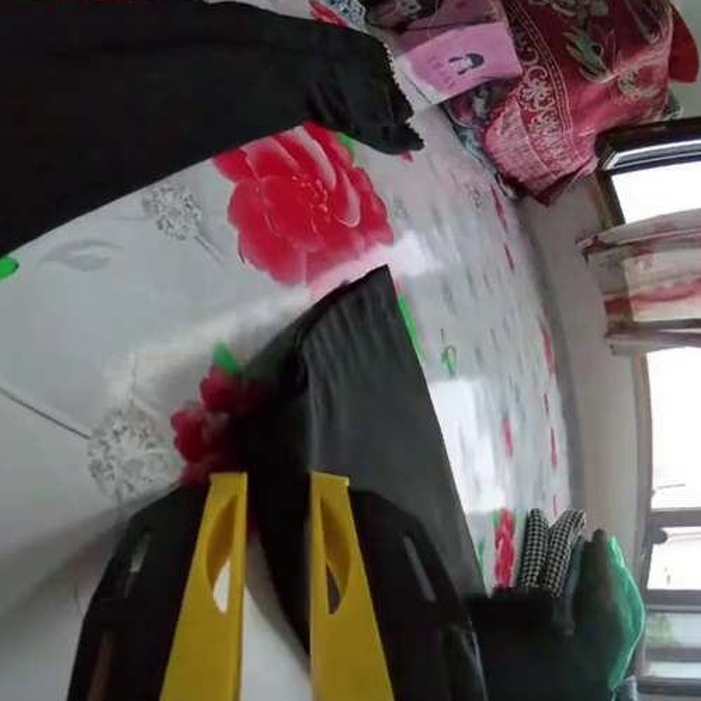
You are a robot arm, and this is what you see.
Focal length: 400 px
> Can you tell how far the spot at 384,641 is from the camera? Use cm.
6.2
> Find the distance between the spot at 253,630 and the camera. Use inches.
6.5
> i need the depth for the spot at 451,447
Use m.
0.445
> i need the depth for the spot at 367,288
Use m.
0.342
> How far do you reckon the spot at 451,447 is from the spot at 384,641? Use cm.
40.2
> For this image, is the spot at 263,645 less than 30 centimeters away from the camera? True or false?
True.
